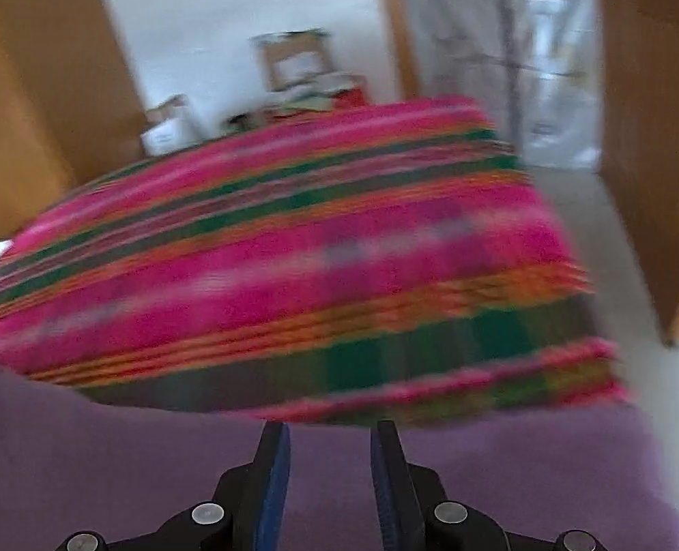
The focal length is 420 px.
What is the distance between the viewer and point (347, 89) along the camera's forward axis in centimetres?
117.2

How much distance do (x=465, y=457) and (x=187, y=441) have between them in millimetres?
122

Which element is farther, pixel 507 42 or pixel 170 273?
pixel 507 42

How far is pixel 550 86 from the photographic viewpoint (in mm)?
1501

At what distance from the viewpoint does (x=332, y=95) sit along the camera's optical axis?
1169mm

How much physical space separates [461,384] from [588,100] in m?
1.854

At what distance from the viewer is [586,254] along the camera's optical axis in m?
1.253

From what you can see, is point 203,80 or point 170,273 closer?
point 170,273

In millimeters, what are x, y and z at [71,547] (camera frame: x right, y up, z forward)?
(-52, -50, 56)

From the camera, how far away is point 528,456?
0.464ft

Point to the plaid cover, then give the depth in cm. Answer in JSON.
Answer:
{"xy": [269, 278], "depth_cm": 29.2}

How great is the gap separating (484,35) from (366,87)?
0.578 m

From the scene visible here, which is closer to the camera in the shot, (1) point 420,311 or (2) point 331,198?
(1) point 420,311

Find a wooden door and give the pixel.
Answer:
(671, 94)

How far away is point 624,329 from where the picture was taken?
3.243 ft

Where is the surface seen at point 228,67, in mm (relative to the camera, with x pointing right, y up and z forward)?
(-389, 760, 1357)

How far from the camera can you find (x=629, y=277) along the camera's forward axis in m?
1.128

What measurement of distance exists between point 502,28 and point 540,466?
5.720 ft

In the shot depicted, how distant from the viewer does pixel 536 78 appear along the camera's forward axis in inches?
58.88
